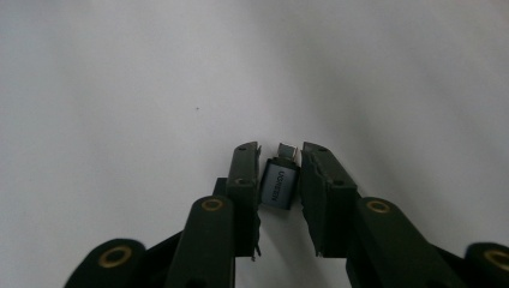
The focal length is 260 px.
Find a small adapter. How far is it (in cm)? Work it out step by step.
Position in the image: (280, 177)
Edges: (273, 205), (288, 145)
Apparent span = sqrt((288 - 273)**2 + (205 - 145)**2) = 62 px
True span ~ 2.5 cm
Distance = focal length * true span / apparent span = 260 * 2.5 / 62 = 10.5 cm
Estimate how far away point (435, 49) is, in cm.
12.5
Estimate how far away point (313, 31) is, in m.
0.130
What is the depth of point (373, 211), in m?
0.063
